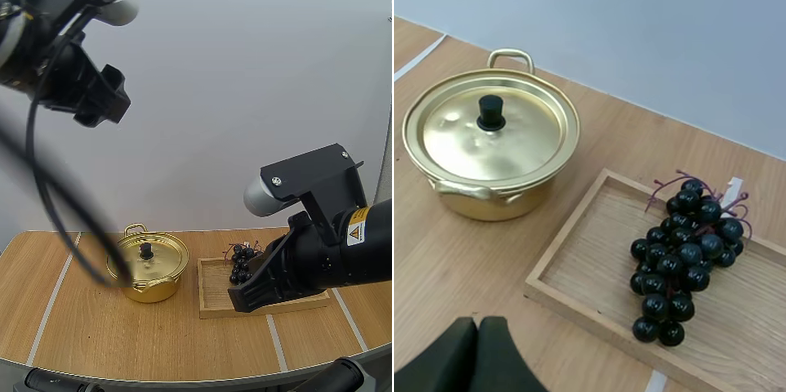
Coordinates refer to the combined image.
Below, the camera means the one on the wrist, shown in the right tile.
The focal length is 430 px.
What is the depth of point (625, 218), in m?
0.432
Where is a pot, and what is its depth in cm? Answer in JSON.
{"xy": [490, 150], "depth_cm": 39.1}
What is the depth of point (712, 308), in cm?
37.5
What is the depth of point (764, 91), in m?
0.455
